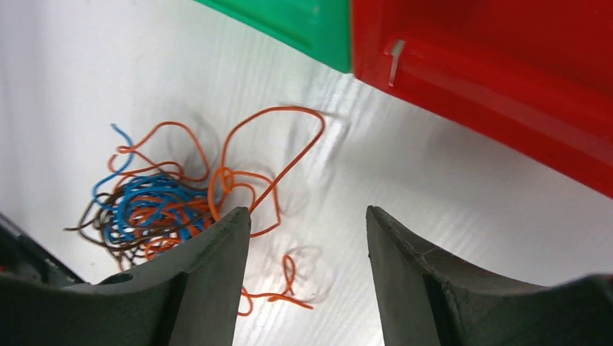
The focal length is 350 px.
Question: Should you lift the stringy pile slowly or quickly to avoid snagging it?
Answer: Slowly

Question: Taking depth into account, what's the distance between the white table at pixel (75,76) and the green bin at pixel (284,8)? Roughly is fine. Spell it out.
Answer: Twenty-one centimetres.

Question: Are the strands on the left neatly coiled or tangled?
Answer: They are tangled together in a loose pile.

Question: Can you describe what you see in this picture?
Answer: Dark gripper fingers are over a pale surface with a pile of orange, blue and brown cords on the left and parts of a green and a red container at the top.

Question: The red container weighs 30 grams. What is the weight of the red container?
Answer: 30 grams

